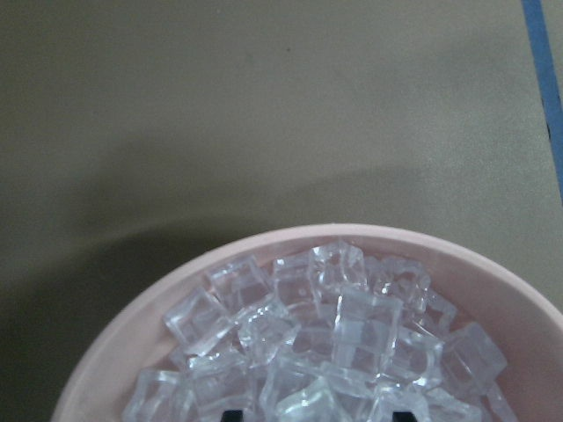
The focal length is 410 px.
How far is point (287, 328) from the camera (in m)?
0.175
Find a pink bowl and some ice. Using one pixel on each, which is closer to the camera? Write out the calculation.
Pink bowl: at (524, 324), depth ≈ 15.0 cm
Ice: at (198, 321), depth ≈ 18.0 cm
Depths: 15.0 < 18.0
Answer: pink bowl
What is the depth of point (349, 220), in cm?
22.7
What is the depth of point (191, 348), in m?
0.183
